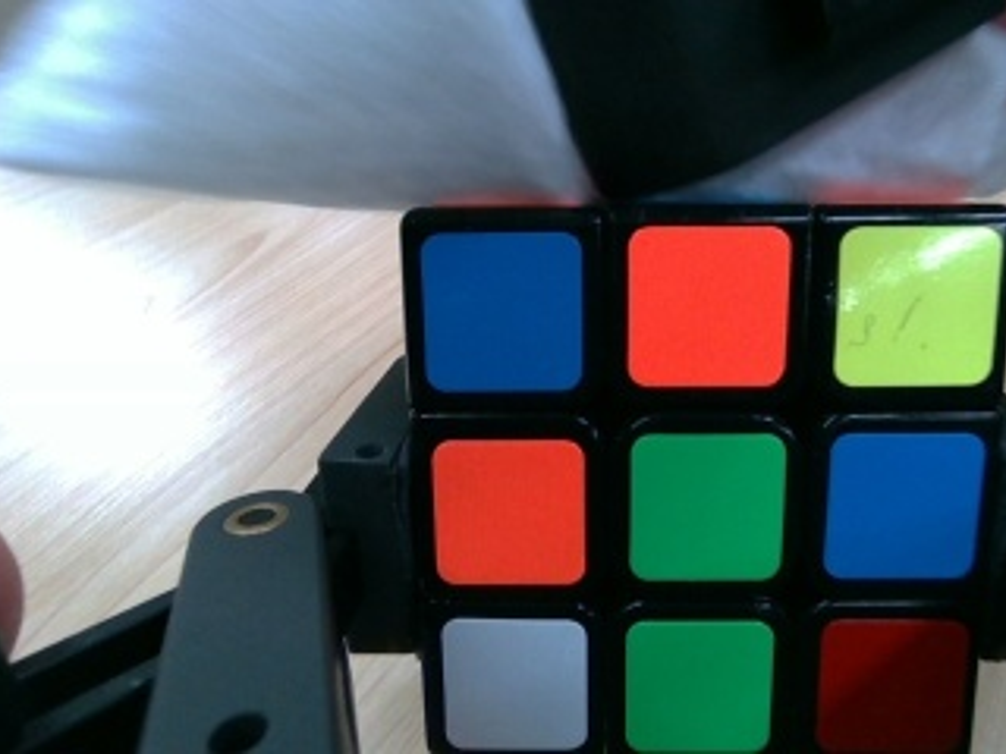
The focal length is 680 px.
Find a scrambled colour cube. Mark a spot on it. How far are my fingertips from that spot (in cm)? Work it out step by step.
Where the fingertips would meet: pixel (661, 415), depth ≈ 11.2 cm
Scrambled colour cube: pixel (705, 485), depth ≈ 6.9 cm
Forward = object depth − fingertip depth = 6.9 − 11.2 = -4.3 cm
Right of the fingertips ≈ 0.0 cm
Down from the fingertips ≈ 0.4 cm
Distance = √(forward² + right² + down²) = √((-4.3)² + 0.0² + 0.4²) = 4.3 cm
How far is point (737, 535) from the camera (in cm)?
6.9
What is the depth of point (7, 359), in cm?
22.3
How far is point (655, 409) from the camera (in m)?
0.07
